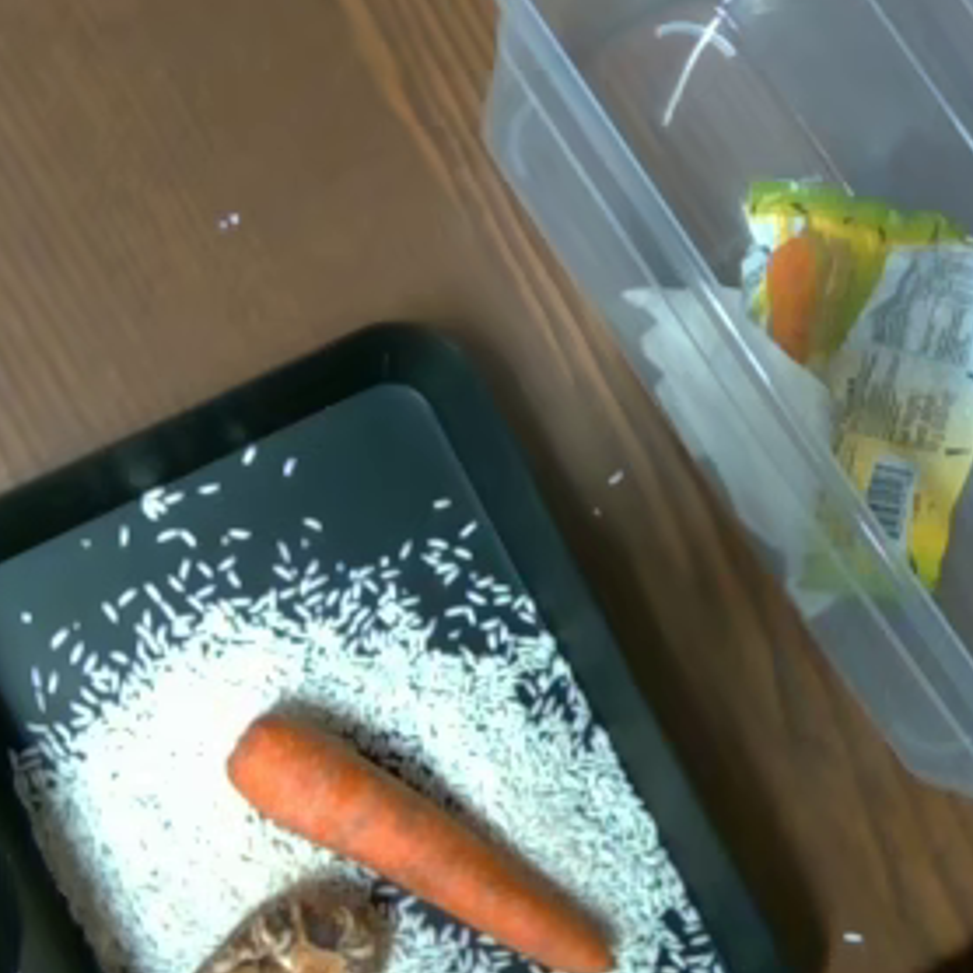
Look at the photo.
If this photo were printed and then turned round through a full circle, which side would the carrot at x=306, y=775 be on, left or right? left
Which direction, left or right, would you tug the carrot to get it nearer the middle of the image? right
